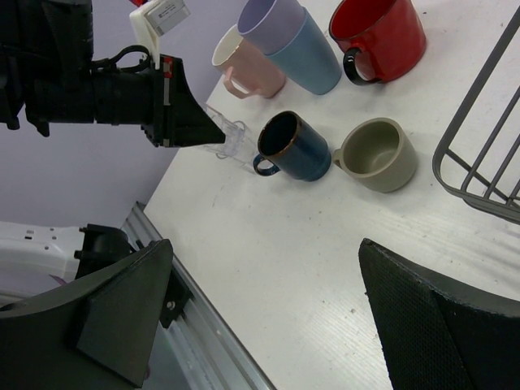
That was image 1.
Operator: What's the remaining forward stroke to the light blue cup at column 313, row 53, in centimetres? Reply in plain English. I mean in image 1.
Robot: Only counting the approach direction, the light blue cup at column 313, row 53 is forward of the fingertip plane by 33cm.
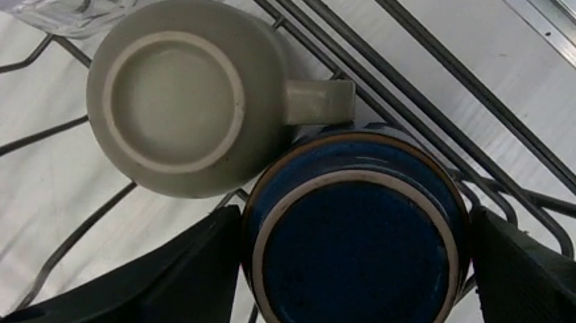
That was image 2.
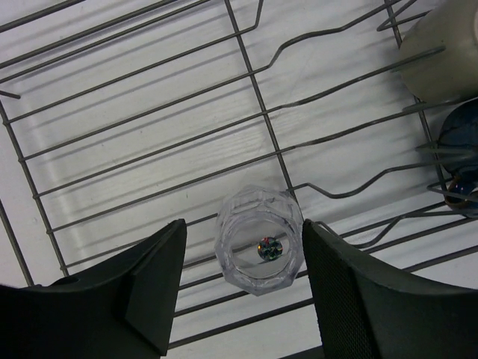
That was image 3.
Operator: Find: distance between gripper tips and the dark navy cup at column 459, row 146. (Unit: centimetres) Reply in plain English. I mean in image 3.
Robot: The dark navy cup at column 459, row 146 is located 16cm from the end effector's fingertips.
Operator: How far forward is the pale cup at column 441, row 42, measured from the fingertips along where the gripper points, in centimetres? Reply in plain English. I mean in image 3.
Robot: The remaining forward travel before the fingers are even with the pale cup at column 441, row 42 is 9cm.
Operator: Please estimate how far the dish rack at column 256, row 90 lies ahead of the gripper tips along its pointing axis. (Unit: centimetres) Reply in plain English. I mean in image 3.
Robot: Counting only the direction the gripper points, the dish rack at column 256, row 90 is ahead of the jaw tips by 13cm.
